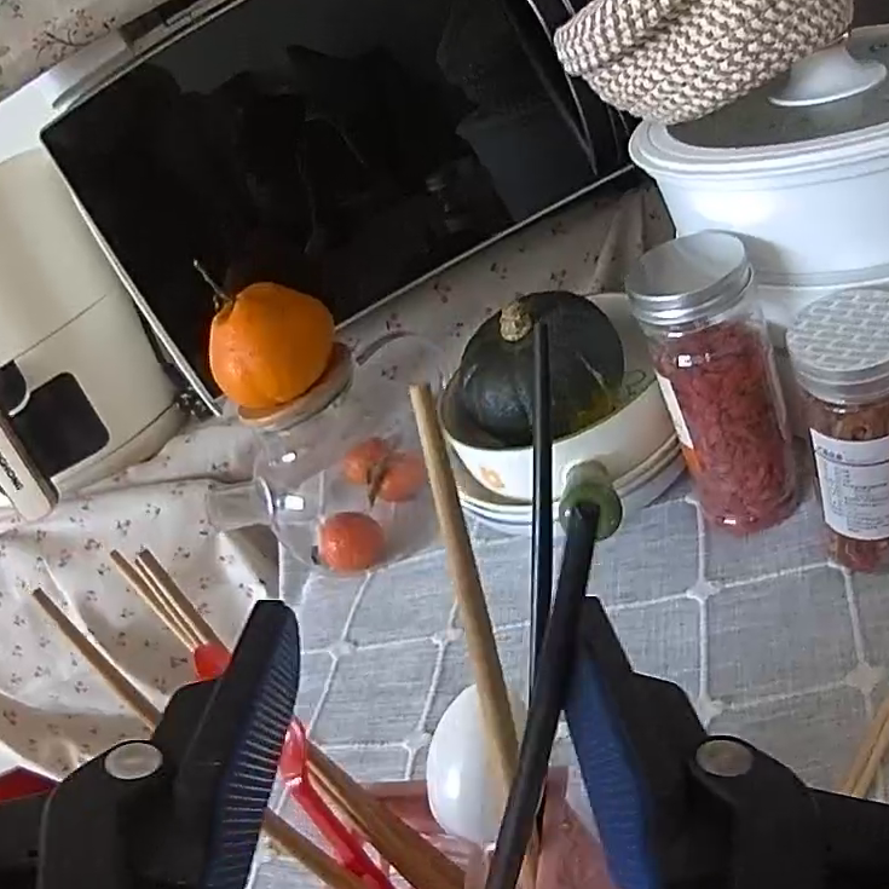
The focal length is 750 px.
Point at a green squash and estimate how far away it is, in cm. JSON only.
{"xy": [583, 345], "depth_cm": 40.8}
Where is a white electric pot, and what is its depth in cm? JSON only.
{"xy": [885, 165], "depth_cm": 24.6}
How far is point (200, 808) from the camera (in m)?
0.072
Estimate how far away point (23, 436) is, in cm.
56.3
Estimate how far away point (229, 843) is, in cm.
7.4
